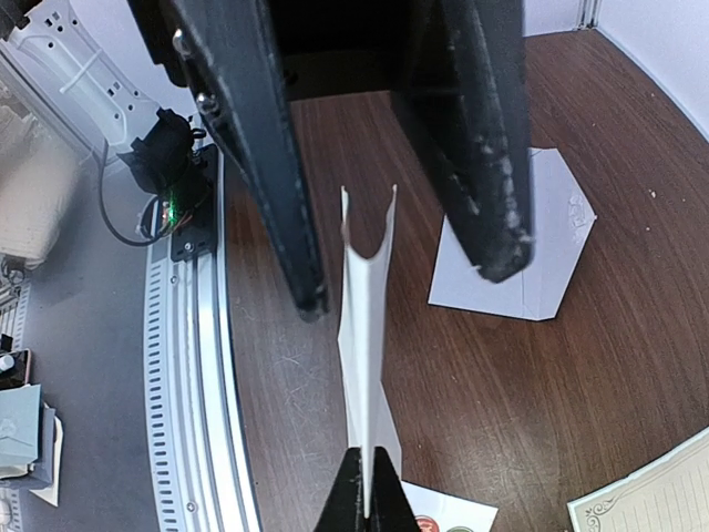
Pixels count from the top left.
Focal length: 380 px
> How far from the camera would you say pixel (475,185) is?
6.3 cm
> Tell me whether pixel (415,401) is closer to the camera than pixel (188,379). Write 1 for yes and 0 for no.
1
> how much deeper in the frame is pixel (221,161) than pixel (567,280)
20.2 cm
> I need the actual distance from pixel (269,294) to pixel (221,161), not the on-screen one.
24.8 cm
